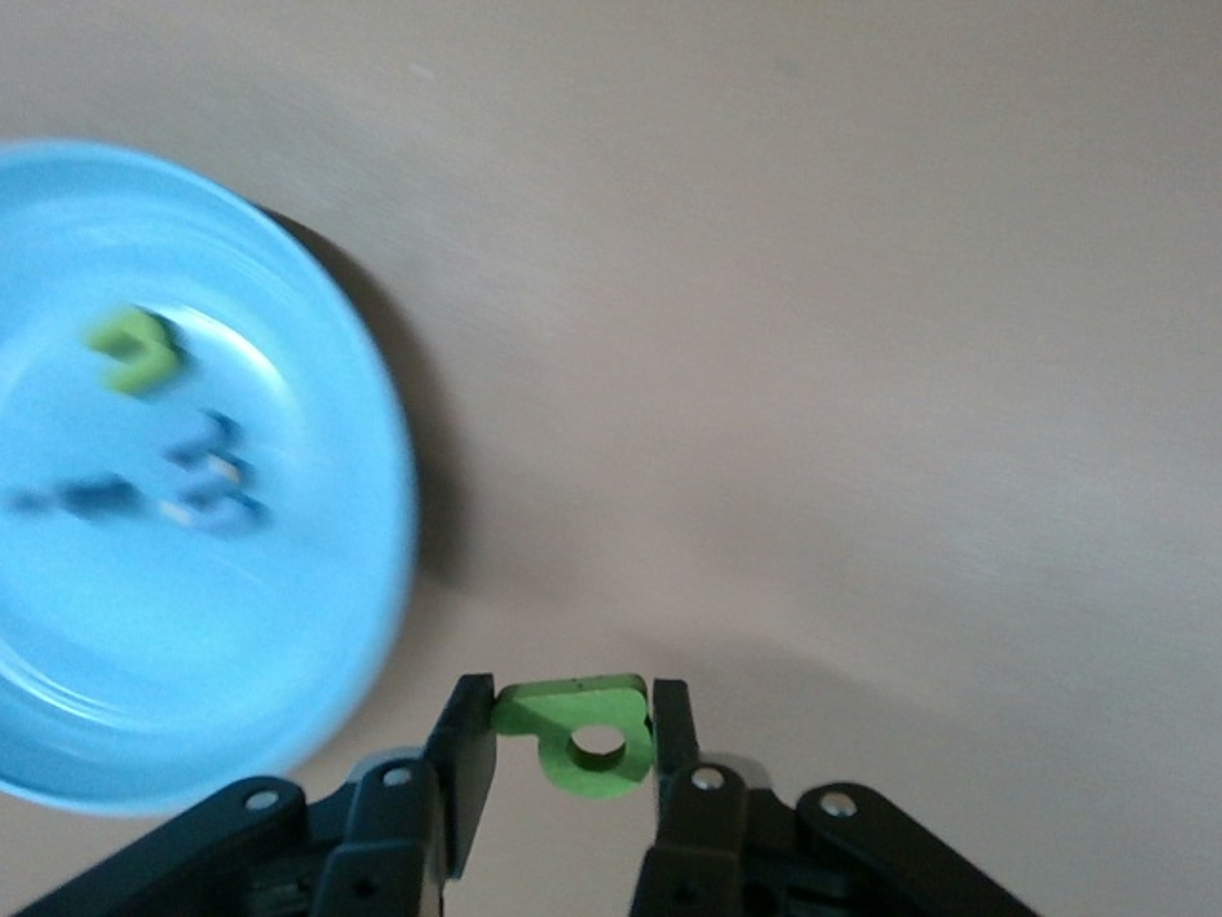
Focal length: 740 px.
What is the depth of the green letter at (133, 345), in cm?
22.6
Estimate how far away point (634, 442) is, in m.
0.229
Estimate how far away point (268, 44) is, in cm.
22.5
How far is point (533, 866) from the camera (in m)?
0.247
